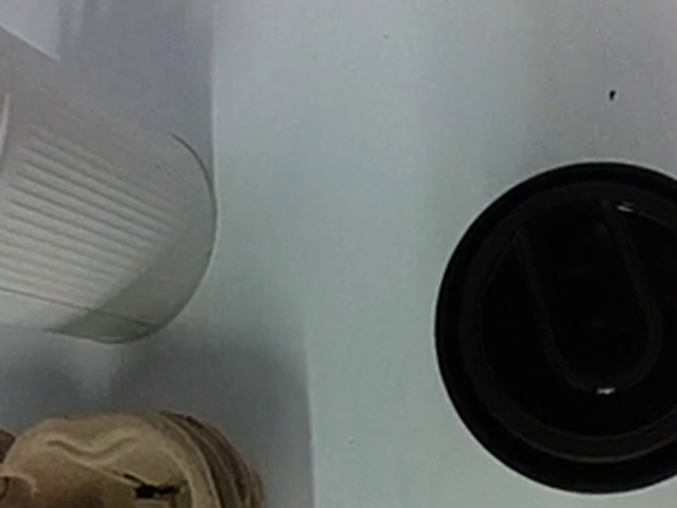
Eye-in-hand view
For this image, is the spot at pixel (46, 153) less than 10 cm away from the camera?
no
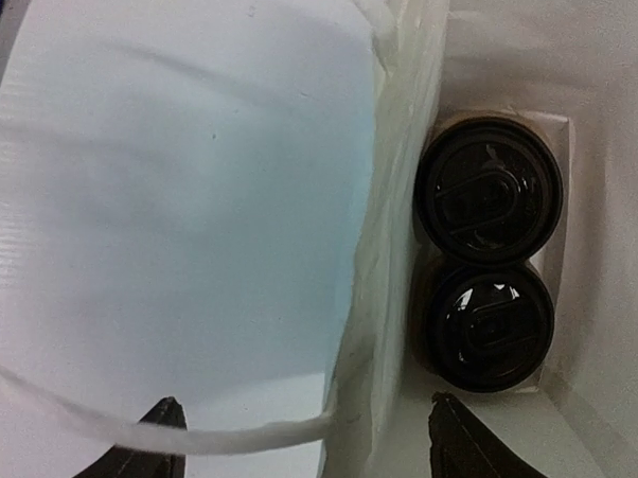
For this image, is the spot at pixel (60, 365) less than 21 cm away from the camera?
yes
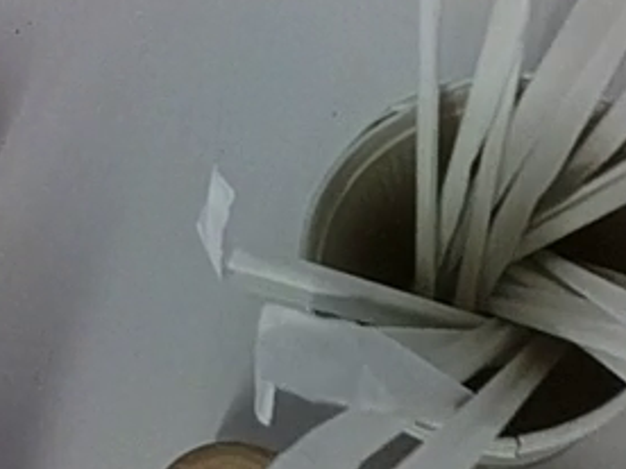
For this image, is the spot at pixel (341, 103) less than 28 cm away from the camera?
no
